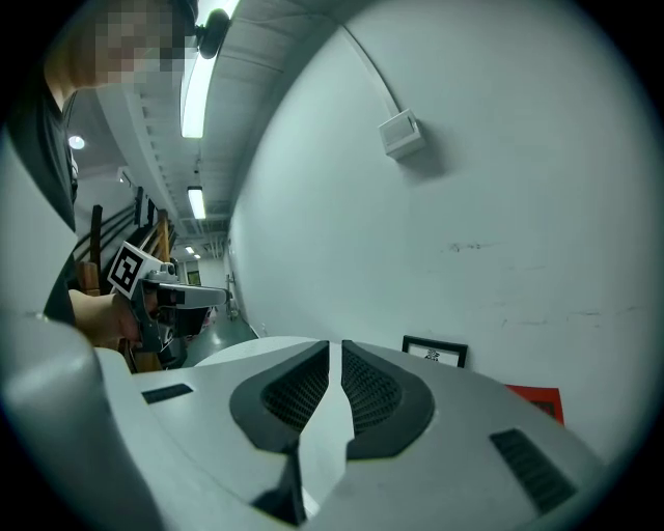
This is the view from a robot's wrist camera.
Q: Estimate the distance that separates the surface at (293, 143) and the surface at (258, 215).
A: About 0.71 m.
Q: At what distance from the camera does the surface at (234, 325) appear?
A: 2.86 m, roughly.
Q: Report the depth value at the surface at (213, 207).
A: About 2.71 m.
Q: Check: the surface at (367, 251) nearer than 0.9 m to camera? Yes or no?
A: Yes
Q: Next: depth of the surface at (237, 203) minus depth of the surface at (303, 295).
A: The surface at (237, 203) sits 1.28 m further back.
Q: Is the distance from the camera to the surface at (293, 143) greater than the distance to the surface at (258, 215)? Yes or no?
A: No
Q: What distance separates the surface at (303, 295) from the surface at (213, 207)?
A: They're about 3.31 m apart.
